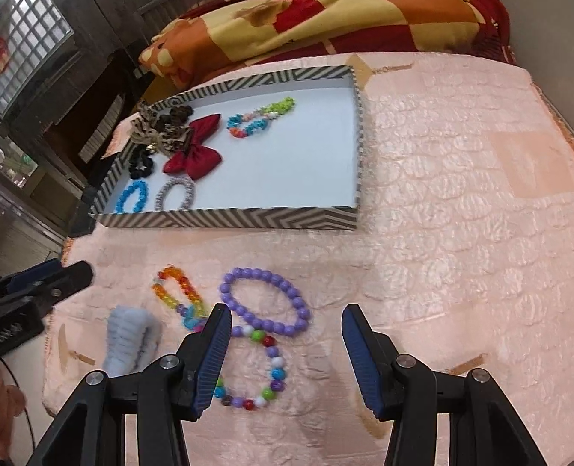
From the viewpoint of this photo, the surface at <206, 55> is 34.1 cm away.
By my estimate, the surface at <433, 355> is 15.7 cm from the camera.
A string stretched from the surface at <387, 290> to the surface at <489, 304> would measure 9.2 cm.
